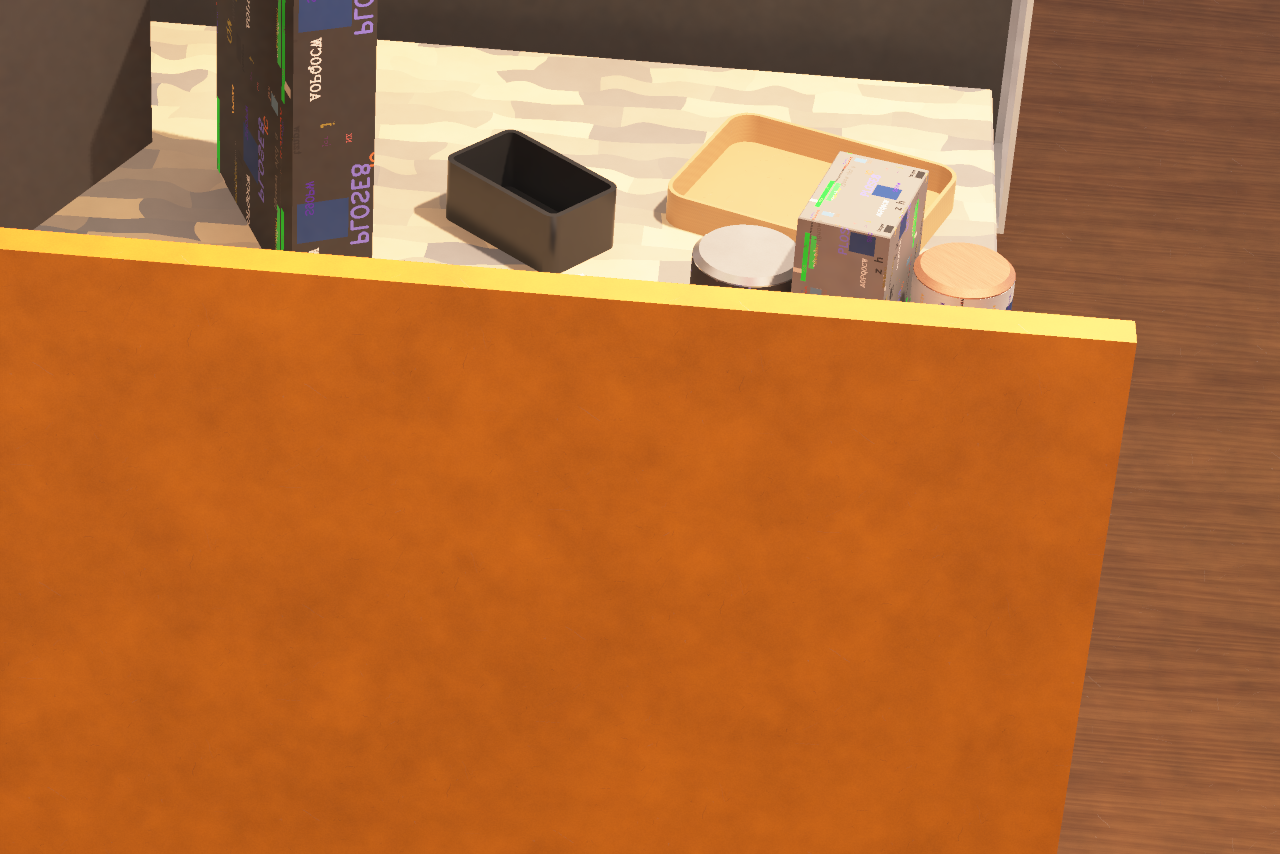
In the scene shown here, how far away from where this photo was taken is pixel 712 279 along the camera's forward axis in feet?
7.966

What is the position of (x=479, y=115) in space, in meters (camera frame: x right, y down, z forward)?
(-0.119, -0.232, 2.800)

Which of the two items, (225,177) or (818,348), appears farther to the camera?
(225,177)

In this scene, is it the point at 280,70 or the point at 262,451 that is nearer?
the point at 262,451

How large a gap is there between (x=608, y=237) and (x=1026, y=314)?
835mm

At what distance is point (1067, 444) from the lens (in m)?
1.861

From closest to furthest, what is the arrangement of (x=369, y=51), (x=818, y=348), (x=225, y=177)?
(x=818, y=348) < (x=369, y=51) < (x=225, y=177)

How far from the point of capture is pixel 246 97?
2.598 metres

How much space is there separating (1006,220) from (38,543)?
8.872 ft

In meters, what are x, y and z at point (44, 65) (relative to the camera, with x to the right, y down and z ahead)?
(-0.383, -0.233, 2.424)

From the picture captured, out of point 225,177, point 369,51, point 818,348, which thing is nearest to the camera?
point 818,348

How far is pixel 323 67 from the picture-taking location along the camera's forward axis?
2.475m

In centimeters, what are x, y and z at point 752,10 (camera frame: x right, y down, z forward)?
(8.7, -32.1, 290.3)

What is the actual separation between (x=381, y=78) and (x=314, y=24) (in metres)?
0.384

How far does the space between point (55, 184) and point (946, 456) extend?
83.3cm

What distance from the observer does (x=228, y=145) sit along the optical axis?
266.8 centimetres

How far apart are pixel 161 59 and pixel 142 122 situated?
295mm

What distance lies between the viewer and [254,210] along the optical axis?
2626mm

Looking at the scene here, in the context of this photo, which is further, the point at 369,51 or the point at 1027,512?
the point at 369,51

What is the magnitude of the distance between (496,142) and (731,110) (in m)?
0.229

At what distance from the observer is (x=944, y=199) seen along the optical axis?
269.5 centimetres

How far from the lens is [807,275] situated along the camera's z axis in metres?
2.400

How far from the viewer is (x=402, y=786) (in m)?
2.008
